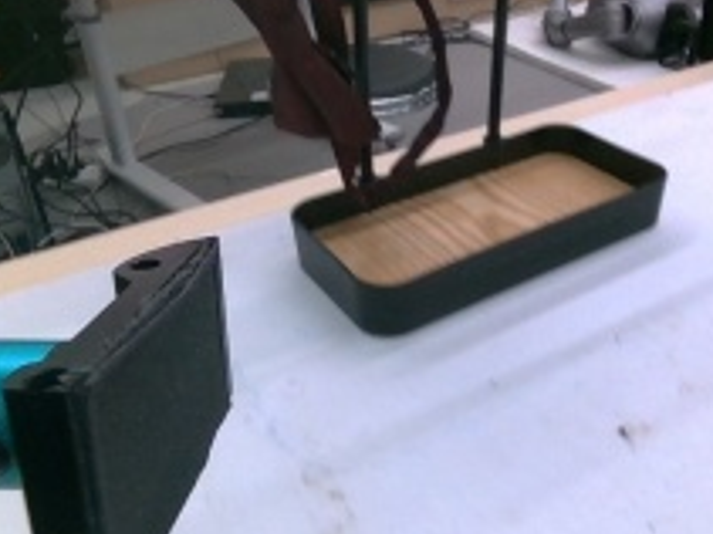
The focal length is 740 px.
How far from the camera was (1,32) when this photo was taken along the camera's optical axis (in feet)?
8.140

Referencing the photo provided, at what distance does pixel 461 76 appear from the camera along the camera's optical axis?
2504mm

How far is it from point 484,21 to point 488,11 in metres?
0.137

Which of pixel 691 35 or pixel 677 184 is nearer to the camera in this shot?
pixel 677 184

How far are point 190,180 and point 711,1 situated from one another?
130.2 cm

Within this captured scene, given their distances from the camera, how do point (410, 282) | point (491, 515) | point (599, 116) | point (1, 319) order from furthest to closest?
point (599, 116) → point (1, 319) → point (410, 282) → point (491, 515)

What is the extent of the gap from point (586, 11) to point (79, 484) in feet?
8.821

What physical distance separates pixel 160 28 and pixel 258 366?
5.556 ft

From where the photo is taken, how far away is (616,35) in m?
2.373

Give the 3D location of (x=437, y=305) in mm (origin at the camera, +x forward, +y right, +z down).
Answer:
(348, 39, 18)

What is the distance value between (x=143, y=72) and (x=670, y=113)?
223.6 cm

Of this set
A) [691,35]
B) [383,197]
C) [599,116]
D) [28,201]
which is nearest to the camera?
[383,197]

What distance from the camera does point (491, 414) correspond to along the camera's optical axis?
0.989ft

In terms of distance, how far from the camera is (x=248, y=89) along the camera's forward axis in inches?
93.93

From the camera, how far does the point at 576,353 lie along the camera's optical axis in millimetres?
326

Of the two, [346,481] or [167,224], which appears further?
[167,224]

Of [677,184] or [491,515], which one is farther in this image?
[677,184]

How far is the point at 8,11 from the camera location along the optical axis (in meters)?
2.461

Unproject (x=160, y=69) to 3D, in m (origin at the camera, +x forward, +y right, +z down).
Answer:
(2.513, -0.650, -0.664)

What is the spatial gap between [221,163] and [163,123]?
0.385 meters

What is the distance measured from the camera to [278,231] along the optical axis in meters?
0.434

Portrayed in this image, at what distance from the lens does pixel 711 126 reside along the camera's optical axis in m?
0.513

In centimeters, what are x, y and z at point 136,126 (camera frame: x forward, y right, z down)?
(228.2, -65.8, -42.6)
